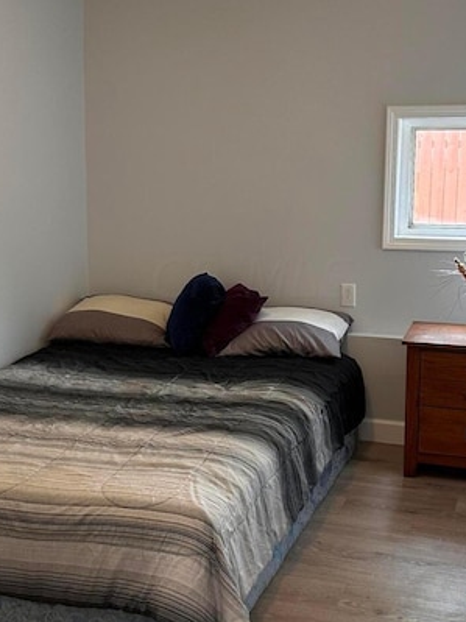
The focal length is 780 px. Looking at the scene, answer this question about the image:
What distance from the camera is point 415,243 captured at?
3.92 meters

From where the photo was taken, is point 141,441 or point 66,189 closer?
point 141,441

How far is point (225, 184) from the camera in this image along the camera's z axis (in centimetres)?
421

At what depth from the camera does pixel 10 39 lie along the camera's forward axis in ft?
12.0

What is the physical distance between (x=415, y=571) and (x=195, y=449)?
90 centimetres

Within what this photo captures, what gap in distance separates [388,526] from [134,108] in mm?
2606

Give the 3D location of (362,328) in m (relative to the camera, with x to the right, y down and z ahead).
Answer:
(0.68, 0.09, 4.09)

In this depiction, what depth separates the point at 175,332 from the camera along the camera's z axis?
397cm

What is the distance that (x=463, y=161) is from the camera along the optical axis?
3.88m

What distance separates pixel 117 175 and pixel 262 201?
876 millimetres

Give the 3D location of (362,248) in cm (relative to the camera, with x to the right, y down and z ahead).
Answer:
(68, -33, 403)

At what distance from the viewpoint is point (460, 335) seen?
3601 mm

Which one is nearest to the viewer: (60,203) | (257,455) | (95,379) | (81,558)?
(81,558)

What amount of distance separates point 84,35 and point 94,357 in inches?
73.0

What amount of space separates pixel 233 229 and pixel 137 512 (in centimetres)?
227

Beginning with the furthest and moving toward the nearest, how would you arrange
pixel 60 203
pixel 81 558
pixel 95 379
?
pixel 60 203, pixel 95 379, pixel 81 558

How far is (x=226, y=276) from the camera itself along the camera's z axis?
4291 millimetres

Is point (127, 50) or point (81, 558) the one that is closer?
point (81, 558)

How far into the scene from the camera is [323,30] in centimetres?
393

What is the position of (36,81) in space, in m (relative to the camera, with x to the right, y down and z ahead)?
(-0.99, -1.16, 3.91)

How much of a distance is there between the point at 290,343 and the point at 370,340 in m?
0.48

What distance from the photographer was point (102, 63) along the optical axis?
14.3 ft

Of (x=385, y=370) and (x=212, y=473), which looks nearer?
(x=212, y=473)
